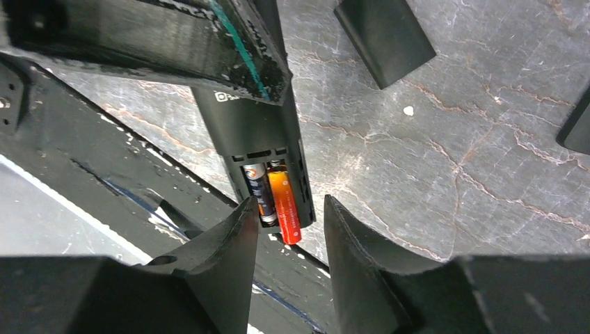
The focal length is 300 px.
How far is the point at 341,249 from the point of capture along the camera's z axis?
0.093 meters

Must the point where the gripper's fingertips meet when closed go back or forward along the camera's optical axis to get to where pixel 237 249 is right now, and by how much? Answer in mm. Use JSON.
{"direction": "back", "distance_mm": 58}

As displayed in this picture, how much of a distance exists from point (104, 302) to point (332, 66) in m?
0.204

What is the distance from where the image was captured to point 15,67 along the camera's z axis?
0.887ft

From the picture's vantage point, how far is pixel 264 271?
0.962ft

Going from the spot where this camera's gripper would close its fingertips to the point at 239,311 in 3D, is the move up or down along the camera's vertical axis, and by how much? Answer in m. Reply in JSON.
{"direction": "down", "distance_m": 0.029}

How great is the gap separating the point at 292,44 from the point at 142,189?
19.7cm

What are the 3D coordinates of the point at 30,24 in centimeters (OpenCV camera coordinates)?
(-7.0, -3.8, 7.9)

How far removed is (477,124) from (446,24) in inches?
2.76

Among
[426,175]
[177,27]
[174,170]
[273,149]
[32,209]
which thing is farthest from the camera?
[32,209]

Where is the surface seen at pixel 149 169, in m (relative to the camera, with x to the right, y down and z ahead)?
(-0.135, 0.002, 0.281)

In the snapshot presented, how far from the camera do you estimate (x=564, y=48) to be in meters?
0.179

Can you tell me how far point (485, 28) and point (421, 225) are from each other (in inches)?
5.69

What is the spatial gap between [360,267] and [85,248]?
38.0 cm

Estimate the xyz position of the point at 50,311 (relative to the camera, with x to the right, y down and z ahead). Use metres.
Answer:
(-0.025, 0.015, 0.030)

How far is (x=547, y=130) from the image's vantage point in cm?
19.6

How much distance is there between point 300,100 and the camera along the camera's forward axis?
226 millimetres

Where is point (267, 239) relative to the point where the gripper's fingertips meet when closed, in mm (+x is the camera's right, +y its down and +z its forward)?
(-23, 50, 130)

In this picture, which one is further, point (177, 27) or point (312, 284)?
point (312, 284)

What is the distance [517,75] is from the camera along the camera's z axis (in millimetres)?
189

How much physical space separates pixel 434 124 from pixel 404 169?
3.9cm

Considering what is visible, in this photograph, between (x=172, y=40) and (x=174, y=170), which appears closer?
(x=172, y=40)

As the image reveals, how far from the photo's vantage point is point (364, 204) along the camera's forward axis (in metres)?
0.246

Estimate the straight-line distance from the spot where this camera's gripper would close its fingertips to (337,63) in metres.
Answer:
0.114

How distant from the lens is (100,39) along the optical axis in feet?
0.295

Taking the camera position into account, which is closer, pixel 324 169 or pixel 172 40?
pixel 172 40

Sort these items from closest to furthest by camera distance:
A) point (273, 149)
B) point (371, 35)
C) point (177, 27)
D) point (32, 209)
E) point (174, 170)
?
point (177, 27), point (273, 149), point (371, 35), point (174, 170), point (32, 209)
